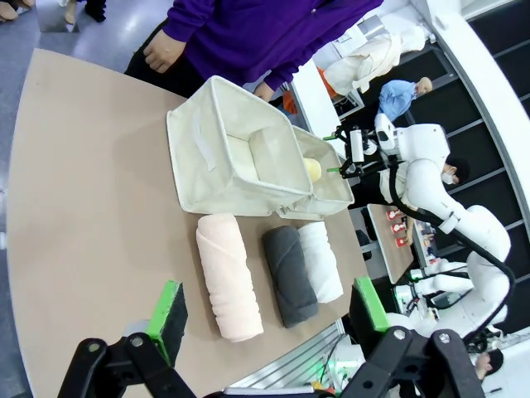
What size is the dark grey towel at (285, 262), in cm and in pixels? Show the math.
True span ≈ 20.7 cm
Edge pixels: (276, 228), (302, 321)
Span in the image = √((302 - 276)² + (321 - 228)²) = 97 px
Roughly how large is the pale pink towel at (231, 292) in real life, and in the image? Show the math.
True span ≈ 21.5 cm
Edge pixels: (213, 214), (242, 340)
Span in the image = √((242 - 213)² + (340 - 214)²) = 129 px
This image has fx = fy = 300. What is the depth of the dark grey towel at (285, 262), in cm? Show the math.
Depth = focal length × true span / span in the image = 300 × 20.7 / 97 = 64.0 cm
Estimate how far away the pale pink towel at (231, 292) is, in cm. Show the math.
Depth = focal length × true span / span in the image = 300 × 21.5 / 129 = 50.0 cm
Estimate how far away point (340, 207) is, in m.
0.920
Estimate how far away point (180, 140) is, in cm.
54.4
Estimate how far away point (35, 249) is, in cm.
29.3
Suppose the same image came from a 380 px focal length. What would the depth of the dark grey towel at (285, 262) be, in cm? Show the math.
Depth = focal length × true span / span in the image = 380 × 20.7 / 97 = 81.1 cm
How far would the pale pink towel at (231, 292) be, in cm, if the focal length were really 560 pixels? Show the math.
Depth = focal length × true span / span in the image = 560 × 21.5 / 129 = 93.3 cm
